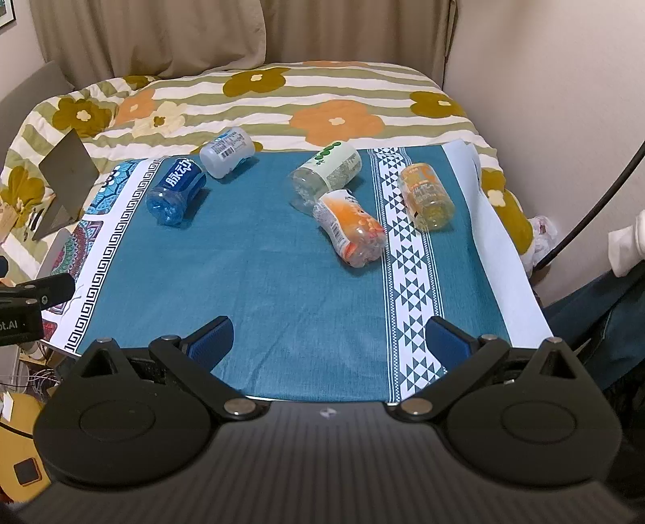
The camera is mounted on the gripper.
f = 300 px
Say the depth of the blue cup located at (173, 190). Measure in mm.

372 millimeters.

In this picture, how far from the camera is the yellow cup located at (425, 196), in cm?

36 centimeters.

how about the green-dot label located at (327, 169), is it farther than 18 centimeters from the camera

Yes.

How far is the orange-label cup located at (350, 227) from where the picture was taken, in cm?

33 centimeters.

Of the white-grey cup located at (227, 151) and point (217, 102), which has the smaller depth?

The white-grey cup located at (227, 151).

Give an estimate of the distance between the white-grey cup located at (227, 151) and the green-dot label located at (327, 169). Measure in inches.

7 inches.

